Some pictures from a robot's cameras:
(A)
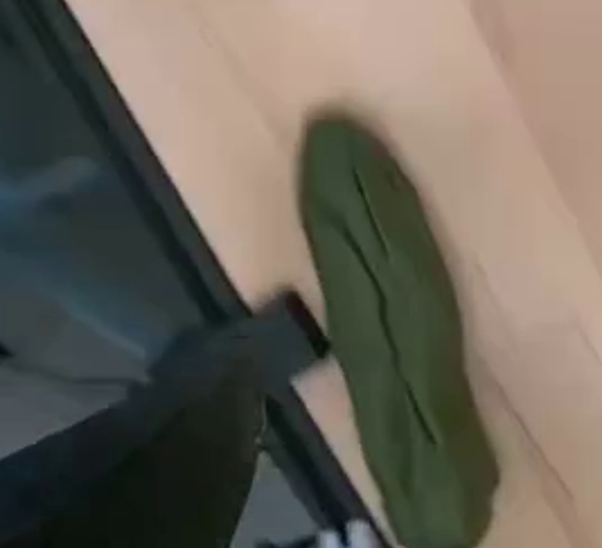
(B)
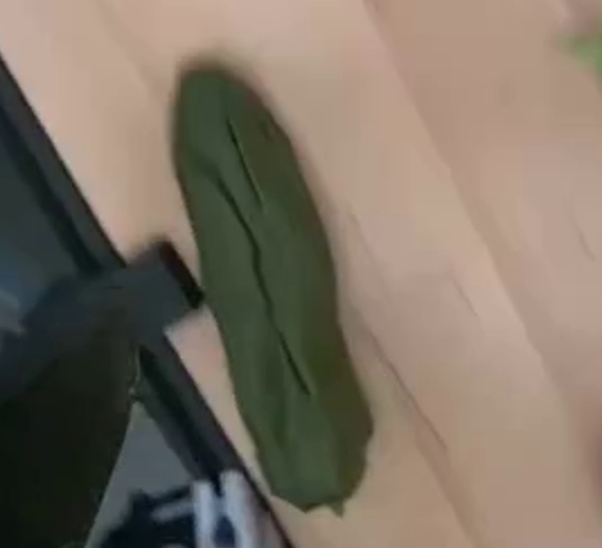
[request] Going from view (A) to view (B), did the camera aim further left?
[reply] no
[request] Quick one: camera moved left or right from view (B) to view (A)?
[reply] left
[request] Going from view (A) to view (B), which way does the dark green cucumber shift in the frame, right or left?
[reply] left
